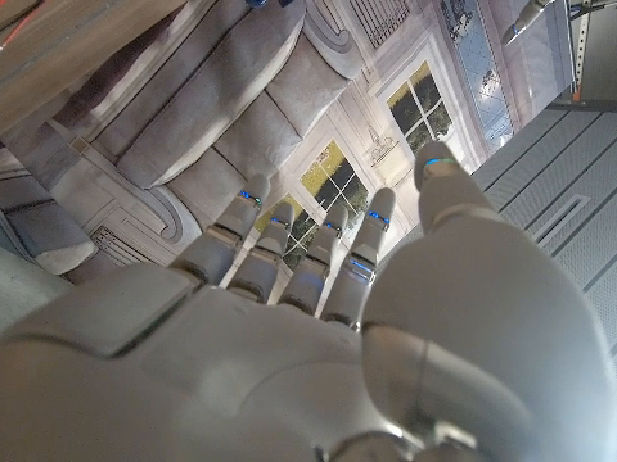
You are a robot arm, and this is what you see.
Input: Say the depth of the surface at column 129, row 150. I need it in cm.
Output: 67
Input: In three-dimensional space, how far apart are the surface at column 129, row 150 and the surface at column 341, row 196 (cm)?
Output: 55
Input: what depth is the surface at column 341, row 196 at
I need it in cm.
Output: 88
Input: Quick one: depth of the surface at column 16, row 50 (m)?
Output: 0.33
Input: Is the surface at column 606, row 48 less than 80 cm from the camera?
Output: no
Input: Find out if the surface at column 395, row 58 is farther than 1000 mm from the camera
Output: no
